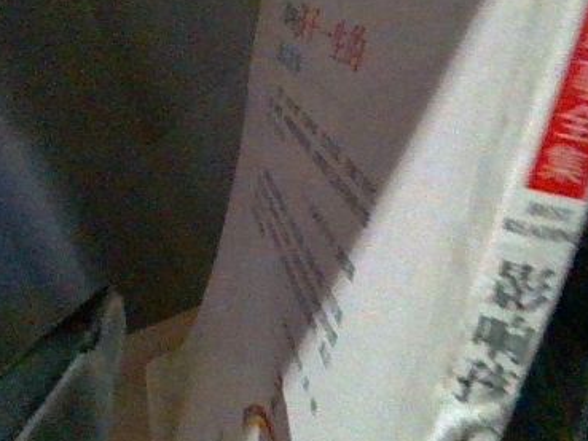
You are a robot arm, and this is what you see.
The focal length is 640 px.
Q: Is distance camera to the spot at pixel 273,338 smaller than 27 centimeters?
A: yep
Q: Please identify which of the softcover book located at 434,204 and the spot at pixel 309,75 is nearest the camera.
A: The nearer one is the softcover book located at 434,204.
Q: how far is the spot at pixel 485,312 from the softcover book located at 434,204 in real life
A: About 1.3 centimeters.
Q: Depth of the spot at pixel 341,207 from the viewer?
A: Approximately 9.8 centimeters.
Q: how far away is the spot at pixel 485,312 from the camera in this shot
A: It's 6.6 centimeters away.
Q: How do the spot at pixel 368,124 and the spot at pixel 501,236 compare, which is closer to the camera?
A: The spot at pixel 501,236 is the nearer one.
